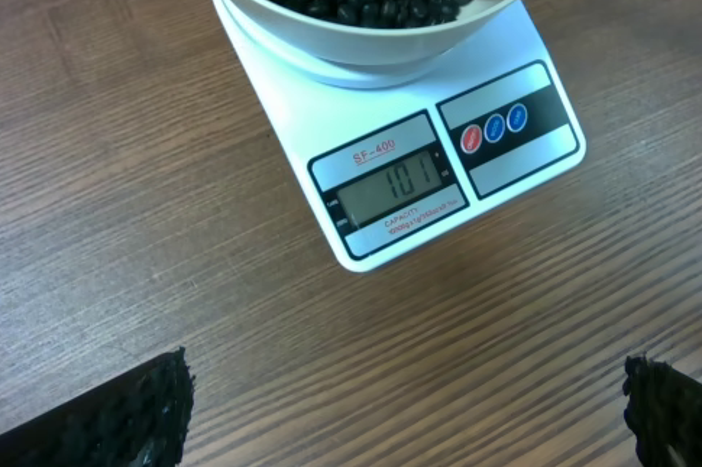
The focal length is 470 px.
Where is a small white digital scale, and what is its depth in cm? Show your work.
Pixel: (423, 140)
Edge pixels: (277, 133), (527, 13)
Size in the image = sqrt((527 - 277)**2 + (133 - 13)**2) = 277 px
Physical size ~ 15.0 cm
Distance from the camera = focal length * physical size / size in the image = 470 * 15.0 / 277 = 25.5 cm
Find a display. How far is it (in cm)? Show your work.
Pixel: (407, 180)
Edge pixels: (345, 210), (434, 165)
Size in the image = sqrt((434 - 345)**2 + (210 - 165)**2) = 100 px
Physical size ~ 5.1 cm
Distance from the camera = focal length * physical size / size in the image = 470 * 5.1 / 100 = 24.0 cm
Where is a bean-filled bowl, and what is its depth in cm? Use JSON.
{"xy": [368, 10], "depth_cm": 20.6}
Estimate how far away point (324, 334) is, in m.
0.245
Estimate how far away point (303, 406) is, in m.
0.239
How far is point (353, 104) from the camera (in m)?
0.237
